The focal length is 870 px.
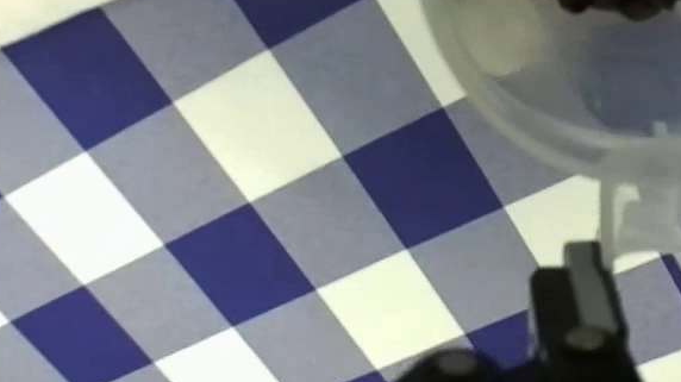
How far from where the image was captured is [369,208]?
312 millimetres

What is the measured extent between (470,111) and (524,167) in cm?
2.7

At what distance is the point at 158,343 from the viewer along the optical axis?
14.26 inches

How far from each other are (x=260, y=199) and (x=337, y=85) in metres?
0.054

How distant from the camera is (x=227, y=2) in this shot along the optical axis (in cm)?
28.6

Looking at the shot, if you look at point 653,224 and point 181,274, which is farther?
point 181,274

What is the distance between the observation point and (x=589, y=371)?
117 millimetres

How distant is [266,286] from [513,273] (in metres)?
0.093

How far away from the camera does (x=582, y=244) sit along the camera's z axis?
161mm

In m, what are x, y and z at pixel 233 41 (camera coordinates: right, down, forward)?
(-0.033, -0.048, 0.292)

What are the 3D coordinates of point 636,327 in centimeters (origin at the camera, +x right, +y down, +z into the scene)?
(11.0, 5.1, 31.3)

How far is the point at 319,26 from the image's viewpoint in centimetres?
28.3

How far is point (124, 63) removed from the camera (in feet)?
0.999

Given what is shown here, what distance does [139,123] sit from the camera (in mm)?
314

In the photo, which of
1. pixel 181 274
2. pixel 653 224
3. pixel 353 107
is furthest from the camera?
pixel 181 274

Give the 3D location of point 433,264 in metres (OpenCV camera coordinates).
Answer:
(0.034, 0.027, 0.318)

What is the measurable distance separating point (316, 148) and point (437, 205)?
0.151ft

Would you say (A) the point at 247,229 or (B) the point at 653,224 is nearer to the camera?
(B) the point at 653,224

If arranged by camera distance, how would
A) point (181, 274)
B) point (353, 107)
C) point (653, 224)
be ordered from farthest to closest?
point (181, 274) → point (353, 107) → point (653, 224)

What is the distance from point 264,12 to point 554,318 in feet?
0.578

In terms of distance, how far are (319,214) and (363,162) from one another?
0.028 metres

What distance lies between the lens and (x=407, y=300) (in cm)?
32.8

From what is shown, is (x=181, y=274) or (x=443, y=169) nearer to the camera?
(x=443, y=169)
